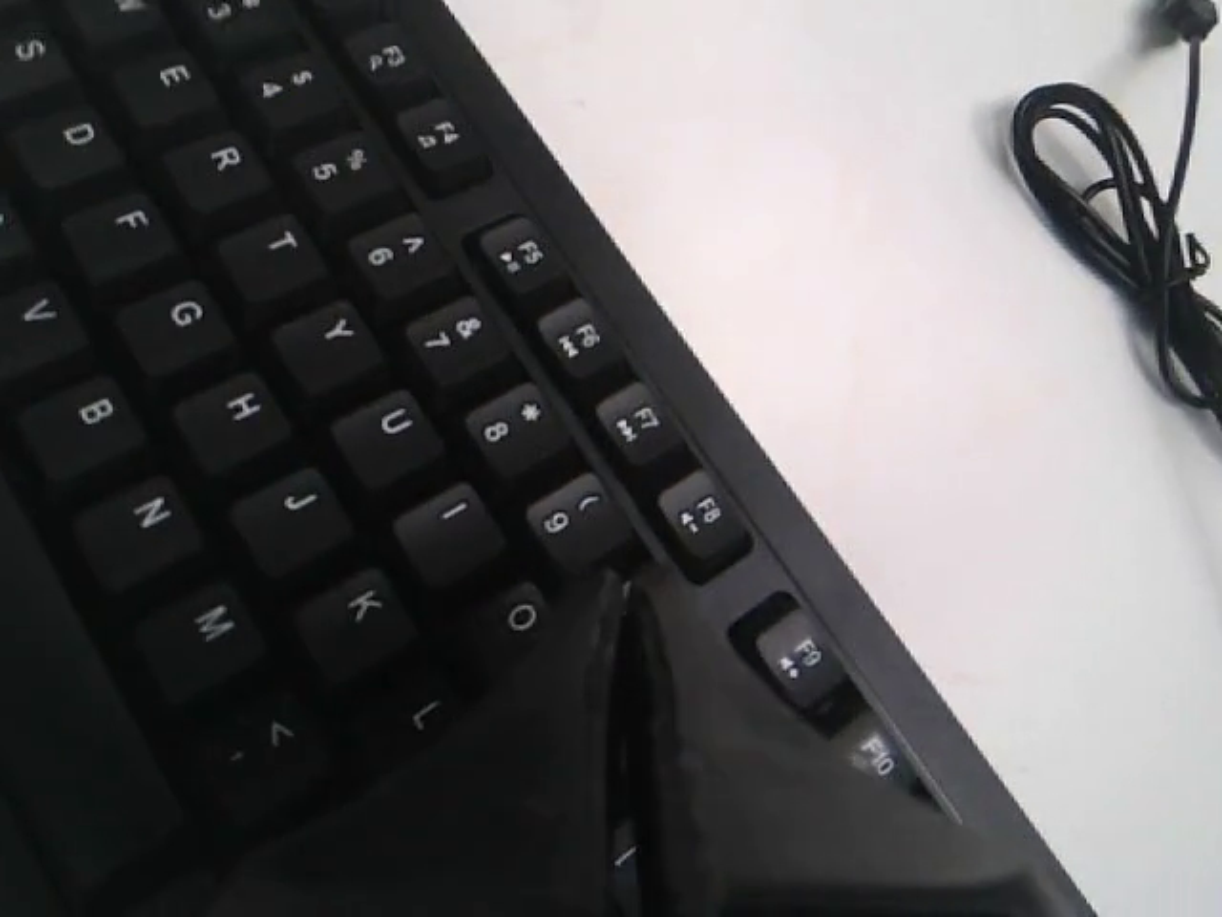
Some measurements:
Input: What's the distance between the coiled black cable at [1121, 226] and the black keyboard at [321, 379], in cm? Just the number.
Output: 20.4
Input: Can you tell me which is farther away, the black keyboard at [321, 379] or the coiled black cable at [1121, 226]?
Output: coiled black cable
